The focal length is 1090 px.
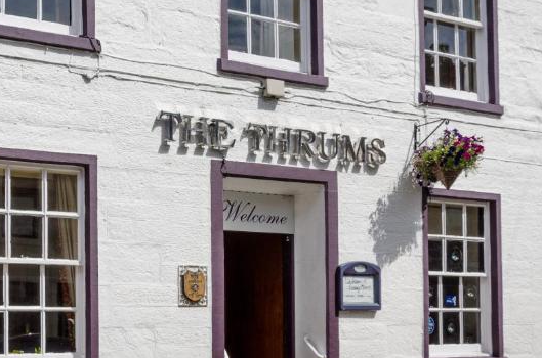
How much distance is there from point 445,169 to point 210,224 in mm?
2889

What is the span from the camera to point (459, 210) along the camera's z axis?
13148 mm

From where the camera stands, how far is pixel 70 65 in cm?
995

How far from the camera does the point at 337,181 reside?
11.8 metres

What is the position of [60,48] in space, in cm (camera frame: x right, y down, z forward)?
(-193, -120, 991)

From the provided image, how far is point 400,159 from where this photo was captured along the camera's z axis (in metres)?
12.4

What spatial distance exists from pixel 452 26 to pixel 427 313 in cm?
354

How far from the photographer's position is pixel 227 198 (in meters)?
11.5

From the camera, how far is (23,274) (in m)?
9.71

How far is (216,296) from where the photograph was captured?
424 inches

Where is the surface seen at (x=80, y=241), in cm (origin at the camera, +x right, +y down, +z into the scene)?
(-175, 58, 999)

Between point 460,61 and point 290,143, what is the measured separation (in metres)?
3.10

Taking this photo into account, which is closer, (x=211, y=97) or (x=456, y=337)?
(x=211, y=97)

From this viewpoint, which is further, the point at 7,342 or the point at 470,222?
the point at 470,222

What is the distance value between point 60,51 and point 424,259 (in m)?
4.95

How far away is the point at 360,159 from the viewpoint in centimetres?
1198

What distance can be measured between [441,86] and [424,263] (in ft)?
7.25

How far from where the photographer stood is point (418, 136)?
1257 centimetres

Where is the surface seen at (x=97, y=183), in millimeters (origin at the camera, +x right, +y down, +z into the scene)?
(-1598, 42, 10030)

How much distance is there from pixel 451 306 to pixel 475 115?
2.31 metres
